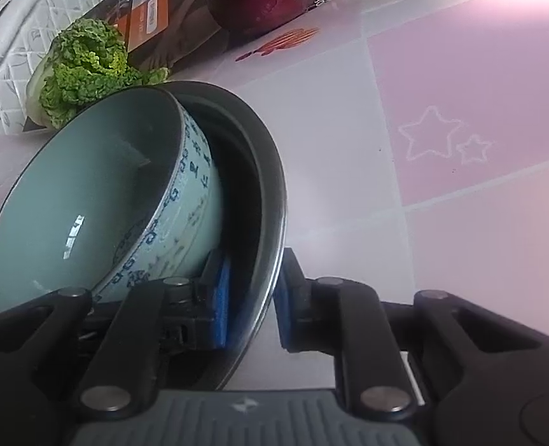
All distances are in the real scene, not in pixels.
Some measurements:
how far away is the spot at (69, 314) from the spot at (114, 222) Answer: Roughly 12.4 centimeters.
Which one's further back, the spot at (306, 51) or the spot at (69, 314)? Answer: The spot at (306, 51).
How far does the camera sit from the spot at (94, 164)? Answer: Roughly 20.2 centimeters.
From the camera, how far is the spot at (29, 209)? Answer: Roughly 19.5 centimeters.
